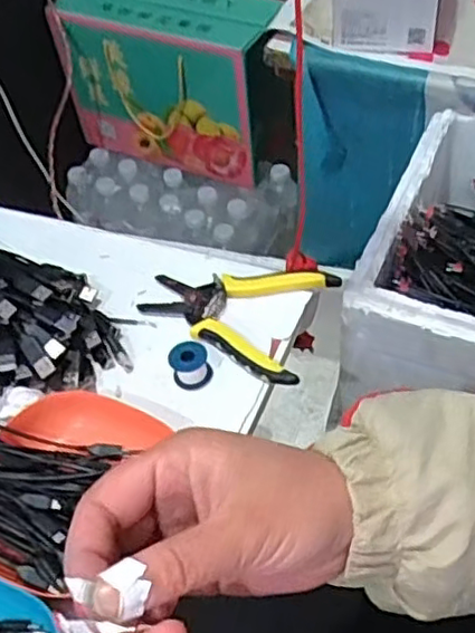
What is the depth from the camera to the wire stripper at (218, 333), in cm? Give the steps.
Edges: (155, 279), (342, 279)
Physical size across the view ≈ 15.9 cm
Apparent size = 342 - 155 = 187 px
Focal length ≈ 710 px
Depth = focal length × physical size / apparent size = 710 × 15.9 / 187 = 60.4 cm
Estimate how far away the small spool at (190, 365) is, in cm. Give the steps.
Edges: (183, 341), (196, 389)
Physical size across the view ≈ 3.9 cm
Apparent size = √((196 - 183)² + (389 - 341)²) = 50 px
Depth = focal length × physical size / apparent size = 710 × 3.9 / 50 = 55.4 cm
